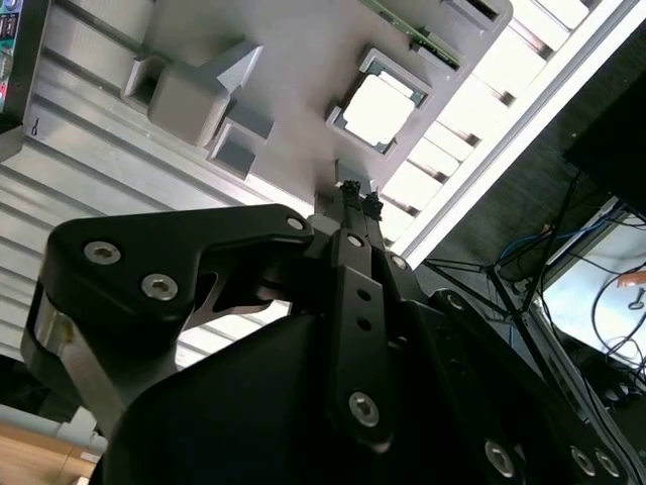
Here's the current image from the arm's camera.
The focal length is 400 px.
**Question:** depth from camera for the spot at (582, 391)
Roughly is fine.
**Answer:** roughly 103 centimetres

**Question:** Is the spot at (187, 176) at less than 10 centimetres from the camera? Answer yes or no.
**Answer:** no

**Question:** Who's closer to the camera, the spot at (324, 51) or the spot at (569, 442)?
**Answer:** the spot at (569, 442)

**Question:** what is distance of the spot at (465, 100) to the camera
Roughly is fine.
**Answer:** roughly 31 centimetres

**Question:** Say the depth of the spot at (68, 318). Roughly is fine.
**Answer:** roughly 7 centimetres

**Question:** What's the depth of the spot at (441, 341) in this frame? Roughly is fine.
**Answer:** roughly 9 centimetres

